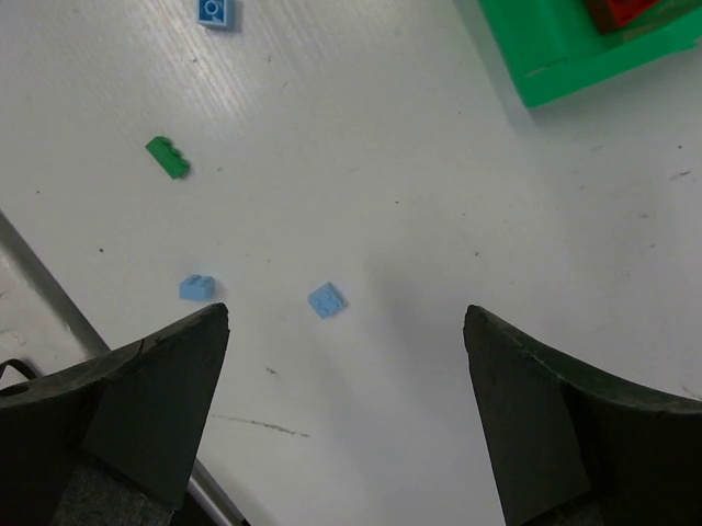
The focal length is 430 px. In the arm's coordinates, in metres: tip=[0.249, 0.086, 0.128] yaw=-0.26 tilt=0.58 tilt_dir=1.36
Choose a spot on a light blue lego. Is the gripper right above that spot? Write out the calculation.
Light blue lego: pixel (328, 298)
Going straight down, the gripper lands at: (359, 234)
Gap right in the image ≈ -0.020 m
Gap up in the image ≈ -0.039 m
Image right, in the arm's axes = (cos(yaw), sin(yaw)) = (cos(-0.26), sin(-0.26)) = (0.966, -0.257)
Image up, in the arm's axes = (-sin(yaw), cos(yaw)) = (0.257, 0.966)
Move = gap right × image right + gap up × image up = -0.020 × (0.966, -0.257) + (-0.039) × (0.257, 0.966) = (-0.029, -0.033) m
New position = tip + move = (0.249, 0.086) + (-0.029, -0.033) = (0.220, 0.053) m
Distance to move = √((-0.029)² + (-0.033)²) = 0.044 m
Lined up (within 0.02 m)? 0.044 ≥ 0.02, so no
